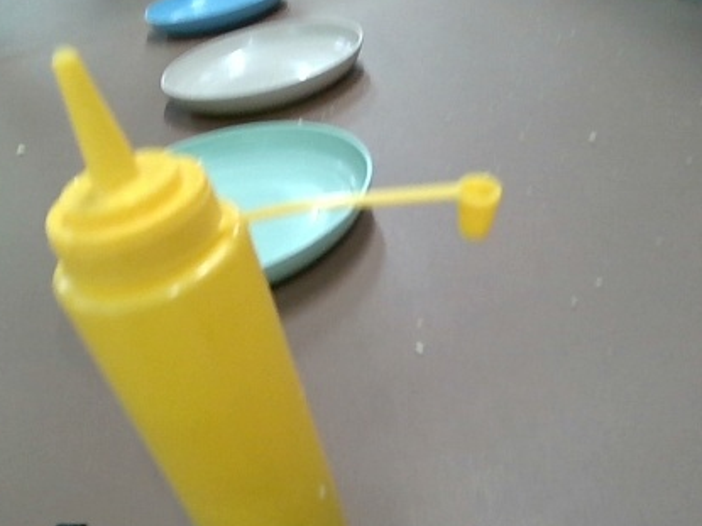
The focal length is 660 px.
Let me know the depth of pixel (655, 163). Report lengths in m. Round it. 0.41m
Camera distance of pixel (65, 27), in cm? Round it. 104cm
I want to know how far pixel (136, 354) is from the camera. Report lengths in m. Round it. 0.14m
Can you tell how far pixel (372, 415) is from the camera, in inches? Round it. 11in
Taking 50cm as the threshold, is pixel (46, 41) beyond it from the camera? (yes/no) Yes
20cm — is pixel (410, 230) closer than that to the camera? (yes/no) No
